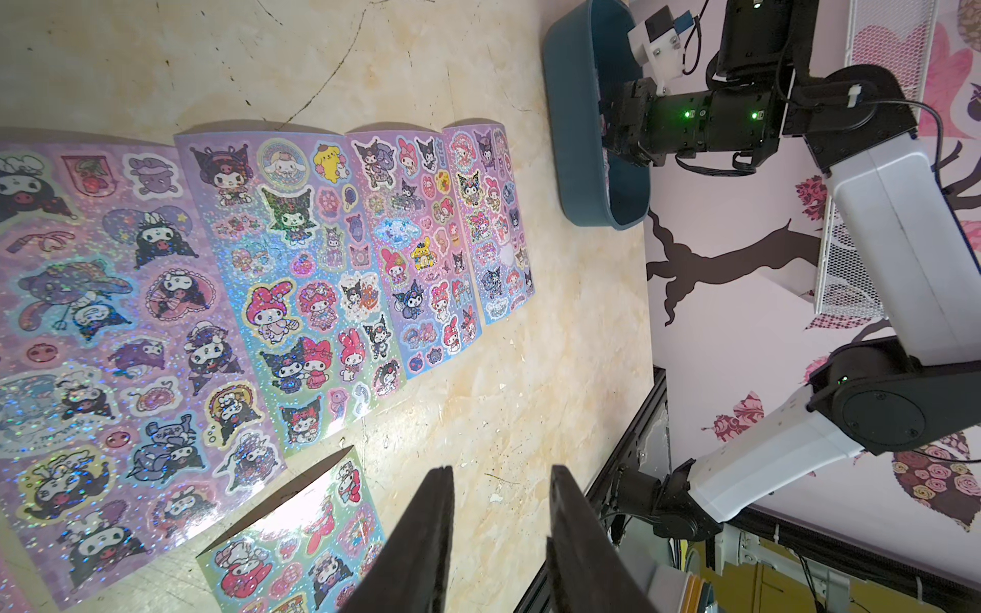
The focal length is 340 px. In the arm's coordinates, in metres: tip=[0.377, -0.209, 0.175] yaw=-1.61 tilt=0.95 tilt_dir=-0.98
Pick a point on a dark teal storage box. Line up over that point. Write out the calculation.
Dark teal storage box: pixel (587, 58)
Spot straight below the gripper: (292, 393)
Gap right in the picture ≈ 0.244 m
Gap up in the picture ≈ 0.279 m
Picture right, in the arm's axes = (cos(yaw), sin(yaw)) = (cos(-1.61), sin(-1.61)) = (-0.039, -0.999)
Picture up, in the arm's axes = (-sin(yaw), cos(yaw)) = (0.999, -0.039)
Move = gap right * picture right + gap up * picture up = 0.244 * (-0.039, -0.999) + 0.279 * (0.999, -0.039) = (0.269, -0.255) m
Target = tip + move = (0.377, -0.209) + (0.269, -0.255) = (0.646, -0.464) m
Length of the move = sqrt(0.269^2 + (-0.255)^2) = 0.371 m
Already lined up (within 0.02 m)? 0.371 >= 0.02, so no
